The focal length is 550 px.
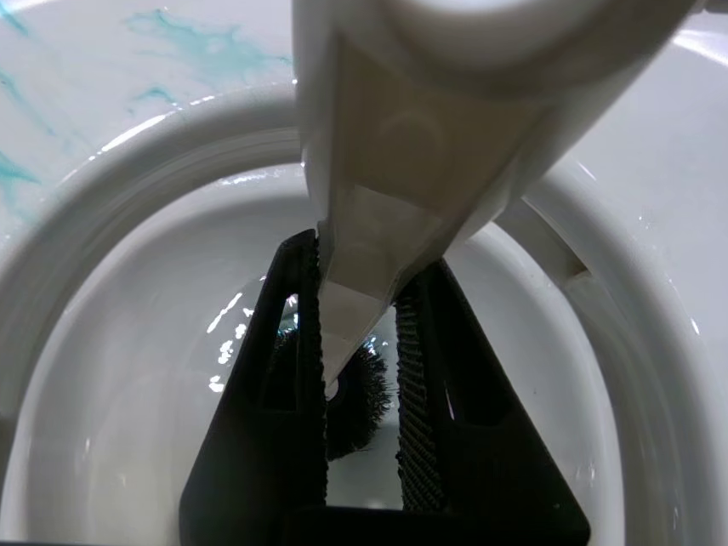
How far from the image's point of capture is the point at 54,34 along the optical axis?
202 millimetres

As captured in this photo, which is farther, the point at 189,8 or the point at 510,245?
the point at 510,245

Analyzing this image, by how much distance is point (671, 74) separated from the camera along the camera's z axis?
238 millimetres

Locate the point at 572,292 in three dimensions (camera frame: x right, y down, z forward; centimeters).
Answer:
(9.9, 1.0, 27.9)

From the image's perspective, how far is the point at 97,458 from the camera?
27.3 centimetres

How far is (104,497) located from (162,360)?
0.253ft

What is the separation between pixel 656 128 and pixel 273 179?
167 millimetres

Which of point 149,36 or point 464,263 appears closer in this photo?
point 149,36

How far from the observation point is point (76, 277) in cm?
23.2

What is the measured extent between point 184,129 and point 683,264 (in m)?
0.199

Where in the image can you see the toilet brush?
(401, 143)

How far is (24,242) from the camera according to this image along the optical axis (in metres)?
0.191

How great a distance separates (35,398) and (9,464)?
0.098 feet

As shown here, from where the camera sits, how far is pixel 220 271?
12.05 inches

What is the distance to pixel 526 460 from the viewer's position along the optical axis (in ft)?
0.266

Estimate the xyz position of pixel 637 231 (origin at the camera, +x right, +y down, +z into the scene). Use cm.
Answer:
(10.3, -1.6, 22.4)

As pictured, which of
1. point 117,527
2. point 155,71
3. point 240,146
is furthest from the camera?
point 117,527

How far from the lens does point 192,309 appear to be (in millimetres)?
305
